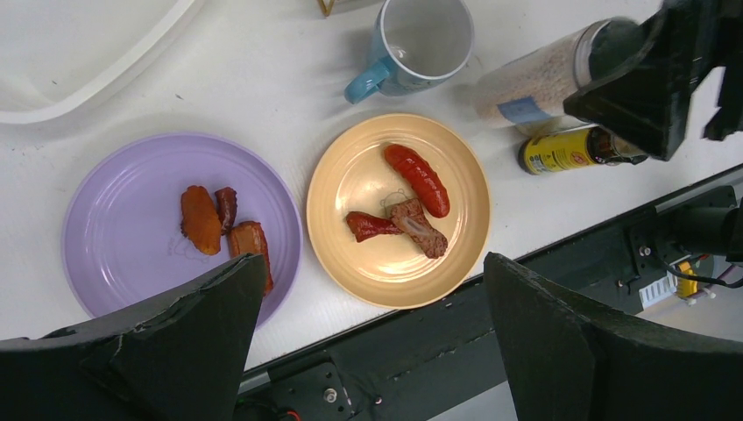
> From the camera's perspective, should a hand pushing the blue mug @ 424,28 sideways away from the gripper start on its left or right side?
left
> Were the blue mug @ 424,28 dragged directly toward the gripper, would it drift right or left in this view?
left
